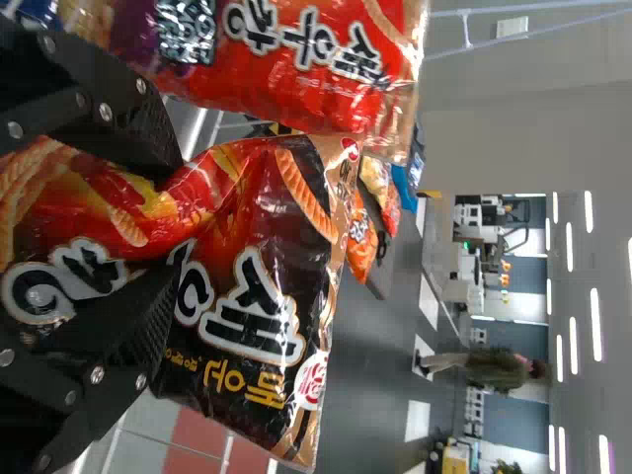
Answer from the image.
The spot at column 293, row 117 is how far from the camera?
Options: 9.6cm | 14.8cm | 22.8cm | 35.3cm
Answer: 22.8cm
The spot at column 463, row 296 is how far from the camera?
Options: 5095.6cm | 665.9cm | 2585.9cm | 1312.3cm
Answer: 665.9cm
The spot at column 54, row 15 is how far from the camera?
Options: 12.4cm | 22.8cm
Answer: 22.8cm
The spot at column 589, row 56 is how far from the camera?
Options: 30.4cm | 133.9cm | 63.8cm | 14.5cm
Answer: 133.9cm
The spot at column 519, row 122 is how far from the camera?
Options: 88.2cm | 288.0cm | 520.6cm | 159.3cm
Answer: 159.3cm
The spot at column 91, row 287 is how far from the camera?
Options: 13.9cm | 4.5cm | 7.9cm | 24.4cm
Answer: 13.9cm
Find the depth of the spot at column 391, row 128.
Options: 76.4cm | 140.1cm | 22.7cm | 41.6cm
Answer: 22.7cm
Between the spot at column 519, row 122 and the spot at column 391, row 128, how far is it?
Options: 575.1cm | 305.6cm | 86.3cm | 162.4cm
Answer: 162.4cm
